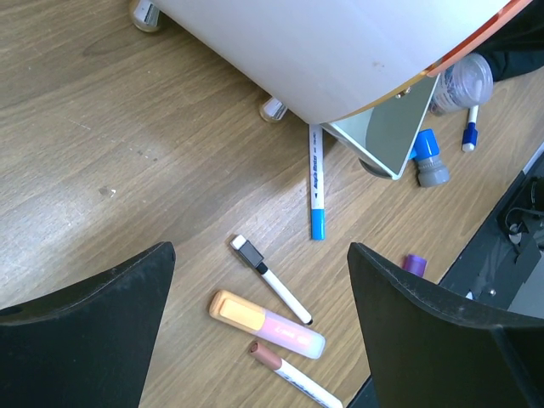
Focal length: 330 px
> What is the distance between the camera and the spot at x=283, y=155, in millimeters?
320 mm
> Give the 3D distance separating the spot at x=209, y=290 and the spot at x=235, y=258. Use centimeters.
3.4 cm
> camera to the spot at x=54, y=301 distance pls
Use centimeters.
8.2 cm
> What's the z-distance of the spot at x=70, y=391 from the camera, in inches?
3.0 in
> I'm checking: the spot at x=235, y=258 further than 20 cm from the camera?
yes
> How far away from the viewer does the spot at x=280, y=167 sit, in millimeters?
317 mm
